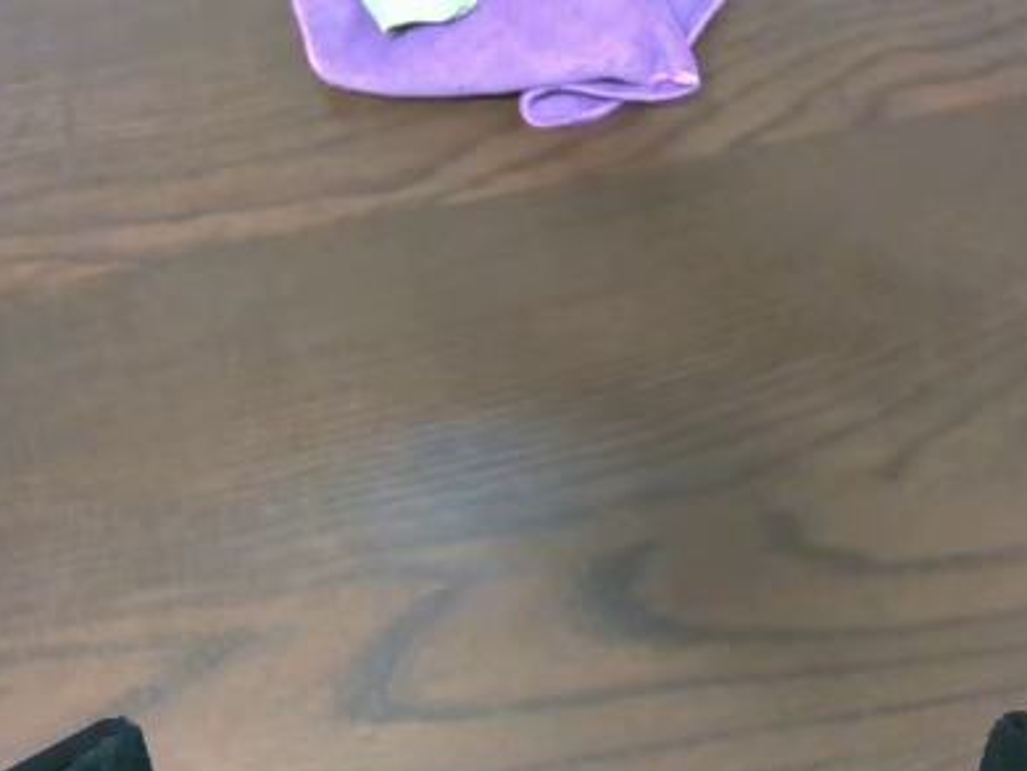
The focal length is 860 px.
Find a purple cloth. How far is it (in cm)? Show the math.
Pixel: (588, 53)
Endpoints: (312, 63), (696, 63)
Span in pixels = 696 - 312 = 384 px
True span ≈ 18.3 cm
Depth = focal length * true span / span in pixels = 860 * 18.3 / 384 = 41.0 cm
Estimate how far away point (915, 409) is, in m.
0.357
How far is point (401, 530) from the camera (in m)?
0.335
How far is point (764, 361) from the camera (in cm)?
36.5
